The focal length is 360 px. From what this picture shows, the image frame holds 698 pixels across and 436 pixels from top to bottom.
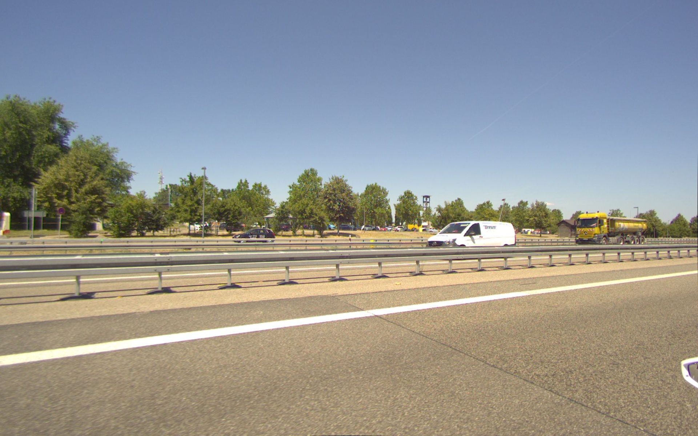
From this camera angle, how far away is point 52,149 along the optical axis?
5231 centimetres

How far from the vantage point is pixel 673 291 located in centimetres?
827

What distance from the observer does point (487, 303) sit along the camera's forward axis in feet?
21.4

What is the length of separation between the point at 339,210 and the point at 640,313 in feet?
141

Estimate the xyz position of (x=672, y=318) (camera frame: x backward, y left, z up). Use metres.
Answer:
(-5.86, -5.26, -1.54)

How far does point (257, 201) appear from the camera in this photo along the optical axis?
75578 mm

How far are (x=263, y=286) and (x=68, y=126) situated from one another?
63.8 meters

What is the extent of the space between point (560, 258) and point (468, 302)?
12.0 metres

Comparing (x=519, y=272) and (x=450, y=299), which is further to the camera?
(x=519, y=272)

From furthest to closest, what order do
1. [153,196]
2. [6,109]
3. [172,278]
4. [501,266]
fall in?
[6,109]
[153,196]
[501,266]
[172,278]

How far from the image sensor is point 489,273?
10.2 metres

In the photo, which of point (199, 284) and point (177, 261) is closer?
point (177, 261)

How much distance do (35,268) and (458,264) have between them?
36.8 feet

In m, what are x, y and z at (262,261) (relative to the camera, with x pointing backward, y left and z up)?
(-7.83, 1.95, -0.87)

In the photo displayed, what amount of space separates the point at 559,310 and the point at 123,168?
75.8 meters

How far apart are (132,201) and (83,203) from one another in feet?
13.6

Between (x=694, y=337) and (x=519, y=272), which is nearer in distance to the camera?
(x=694, y=337)

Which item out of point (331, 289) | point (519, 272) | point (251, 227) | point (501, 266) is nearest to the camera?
point (331, 289)

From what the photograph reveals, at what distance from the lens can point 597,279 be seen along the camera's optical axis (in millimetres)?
9630

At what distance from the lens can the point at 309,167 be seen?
7446cm

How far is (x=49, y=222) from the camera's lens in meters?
57.2

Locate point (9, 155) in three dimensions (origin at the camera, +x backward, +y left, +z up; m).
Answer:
(-50.99, 48.77, 8.91)

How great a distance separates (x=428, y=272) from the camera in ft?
33.8
